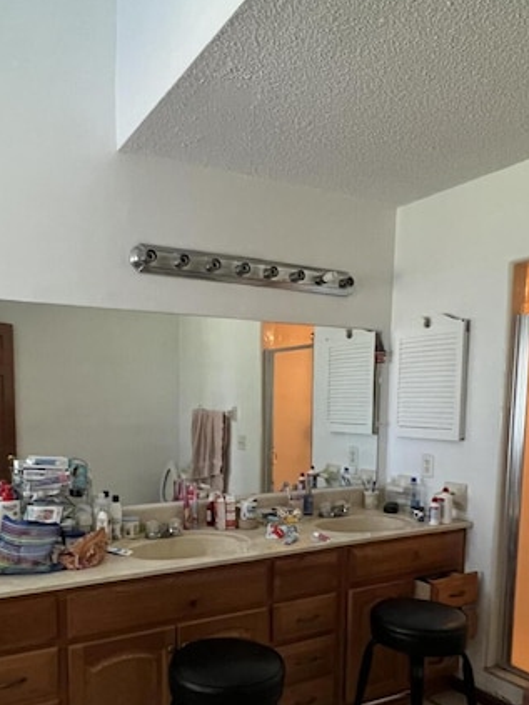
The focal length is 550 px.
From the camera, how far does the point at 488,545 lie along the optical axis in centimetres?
264

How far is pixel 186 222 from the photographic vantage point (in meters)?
2.58

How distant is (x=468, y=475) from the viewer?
109 inches

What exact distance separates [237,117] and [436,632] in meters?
2.03

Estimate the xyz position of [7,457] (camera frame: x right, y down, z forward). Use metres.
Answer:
(-1.03, 0.43, 2.09)

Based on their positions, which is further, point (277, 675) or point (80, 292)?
point (80, 292)

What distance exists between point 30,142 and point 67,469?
125cm

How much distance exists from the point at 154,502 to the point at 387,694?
1388mm

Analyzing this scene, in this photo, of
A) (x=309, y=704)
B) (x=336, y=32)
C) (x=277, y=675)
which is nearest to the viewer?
(x=277, y=675)

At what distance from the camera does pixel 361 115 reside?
230cm

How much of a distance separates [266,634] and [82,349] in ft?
4.55

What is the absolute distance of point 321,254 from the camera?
301cm

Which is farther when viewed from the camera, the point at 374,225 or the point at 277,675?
the point at 374,225

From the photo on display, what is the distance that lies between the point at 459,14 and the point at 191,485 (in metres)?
1.87

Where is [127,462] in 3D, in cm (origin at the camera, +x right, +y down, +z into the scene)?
(-61, 51, 236)

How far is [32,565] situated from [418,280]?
7.79 ft

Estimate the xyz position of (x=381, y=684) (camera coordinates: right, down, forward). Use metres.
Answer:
(0.53, 1.52, 2.33)

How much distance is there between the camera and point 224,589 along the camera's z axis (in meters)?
1.96

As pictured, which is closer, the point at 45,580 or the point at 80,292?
the point at 45,580

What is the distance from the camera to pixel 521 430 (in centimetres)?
271

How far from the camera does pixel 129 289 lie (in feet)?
7.86

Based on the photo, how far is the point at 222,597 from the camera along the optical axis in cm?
195

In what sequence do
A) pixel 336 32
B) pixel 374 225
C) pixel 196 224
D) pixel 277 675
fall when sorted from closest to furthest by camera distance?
pixel 277 675
pixel 336 32
pixel 196 224
pixel 374 225
